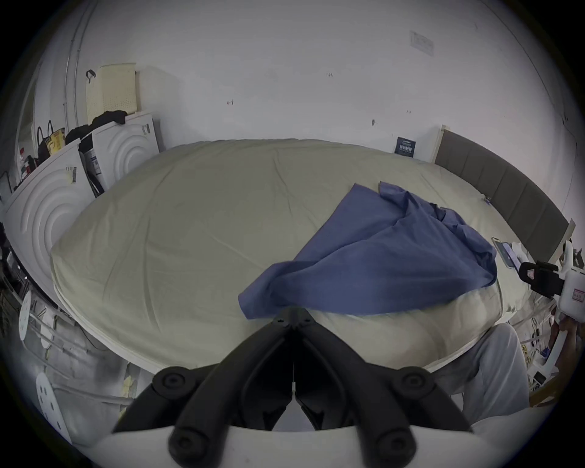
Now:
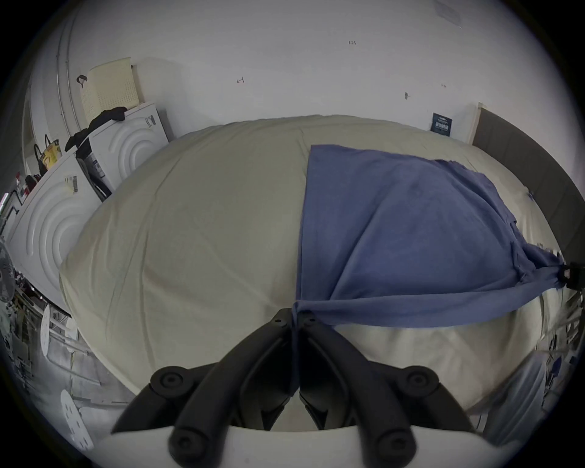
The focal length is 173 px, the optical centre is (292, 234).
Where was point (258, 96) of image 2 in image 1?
[244, 118]
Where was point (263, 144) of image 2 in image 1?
[246, 161]
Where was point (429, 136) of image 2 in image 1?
[389, 157]
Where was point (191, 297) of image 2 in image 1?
[189, 256]
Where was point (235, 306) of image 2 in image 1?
[223, 259]
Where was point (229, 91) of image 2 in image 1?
[219, 111]
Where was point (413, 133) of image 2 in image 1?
[374, 155]
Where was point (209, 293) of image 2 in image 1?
[204, 252]
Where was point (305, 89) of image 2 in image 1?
[285, 115]
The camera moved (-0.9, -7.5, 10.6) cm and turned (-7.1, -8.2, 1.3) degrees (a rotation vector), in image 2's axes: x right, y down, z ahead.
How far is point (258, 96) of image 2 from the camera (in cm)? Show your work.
In image 1: (244, 118)
Lens distortion: too large to triangulate
Depth: about 80.5 cm
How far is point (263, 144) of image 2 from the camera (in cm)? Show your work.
In image 1: (246, 161)
Lens distortion: too large to triangulate
Depth: about 49.2 cm
